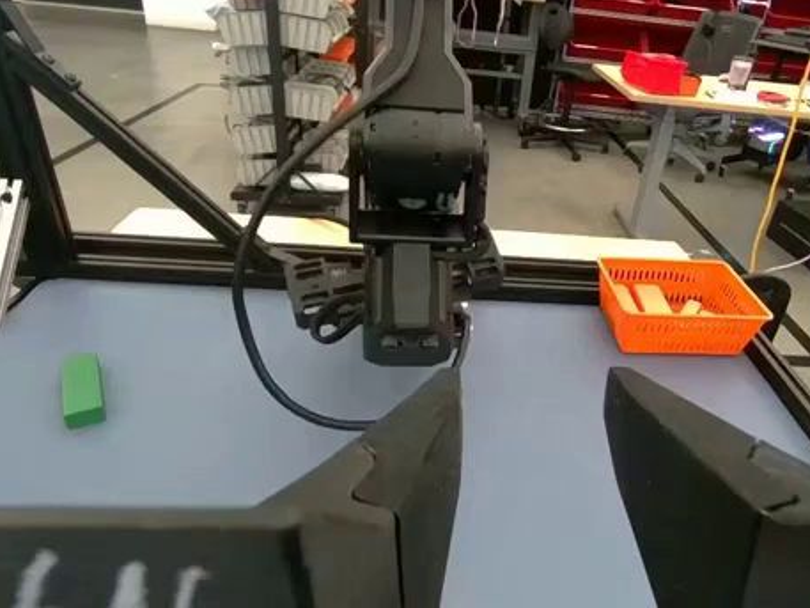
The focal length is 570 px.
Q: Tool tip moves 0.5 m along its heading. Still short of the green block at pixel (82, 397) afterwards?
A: No
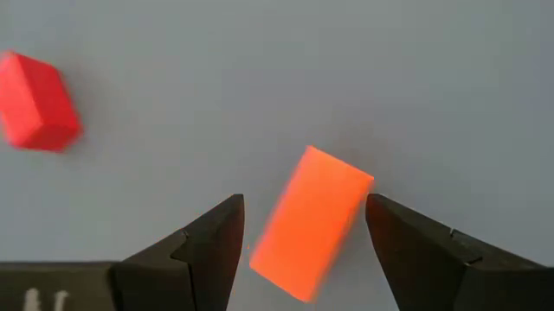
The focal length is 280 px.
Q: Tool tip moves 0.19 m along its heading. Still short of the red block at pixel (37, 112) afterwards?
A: No
